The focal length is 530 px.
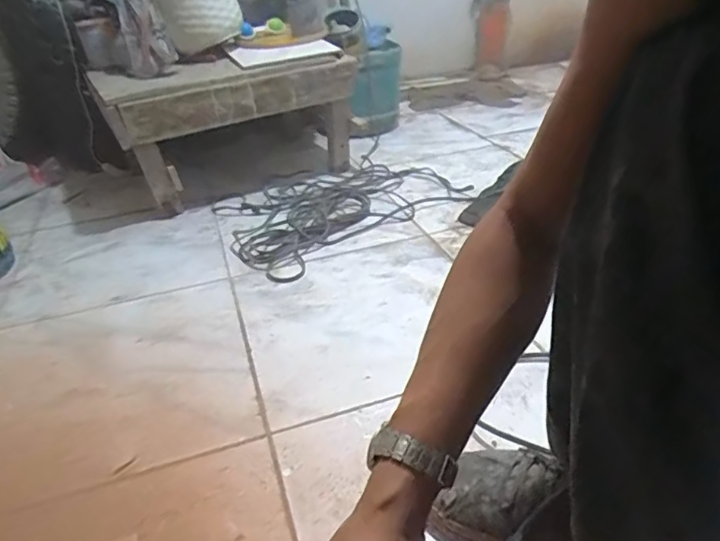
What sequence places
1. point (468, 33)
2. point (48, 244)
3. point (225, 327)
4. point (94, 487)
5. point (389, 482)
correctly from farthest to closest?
1. point (468, 33)
2. point (48, 244)
3. point (225, 327)
4. point (94, 487)
5. point (389, 482)

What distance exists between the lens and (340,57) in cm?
124.0

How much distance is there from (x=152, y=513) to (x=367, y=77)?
1.205 meters

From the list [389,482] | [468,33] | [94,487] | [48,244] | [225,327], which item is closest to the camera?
[389,482]

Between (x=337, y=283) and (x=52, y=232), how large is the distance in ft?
2.036

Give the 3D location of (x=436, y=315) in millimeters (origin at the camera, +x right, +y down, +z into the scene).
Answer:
(60, 36, 421)

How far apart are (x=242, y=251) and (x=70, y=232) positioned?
377 millimetres

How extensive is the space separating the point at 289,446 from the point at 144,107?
72.3 centimetres

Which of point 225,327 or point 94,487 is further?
point 225,327

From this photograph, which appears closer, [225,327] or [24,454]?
[24,454]

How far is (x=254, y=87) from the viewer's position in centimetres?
111.0

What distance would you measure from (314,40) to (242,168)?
0.375m

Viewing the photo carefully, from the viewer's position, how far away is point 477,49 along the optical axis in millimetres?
2023

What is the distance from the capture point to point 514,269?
0.402 meters

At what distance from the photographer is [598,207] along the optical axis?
0.313 metres

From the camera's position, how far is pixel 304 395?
28.41 inches

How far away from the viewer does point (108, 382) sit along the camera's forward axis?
2.456 ft

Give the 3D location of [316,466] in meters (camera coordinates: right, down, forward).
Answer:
(-0.051, 0.230, 0.626)

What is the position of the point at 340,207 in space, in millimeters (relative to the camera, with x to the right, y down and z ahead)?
(-42, -137, 1152)

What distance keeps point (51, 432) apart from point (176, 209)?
1.853ft

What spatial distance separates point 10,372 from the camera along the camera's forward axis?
29.89 inches

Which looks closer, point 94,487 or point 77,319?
point 94,487

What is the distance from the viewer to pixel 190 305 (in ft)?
2.958
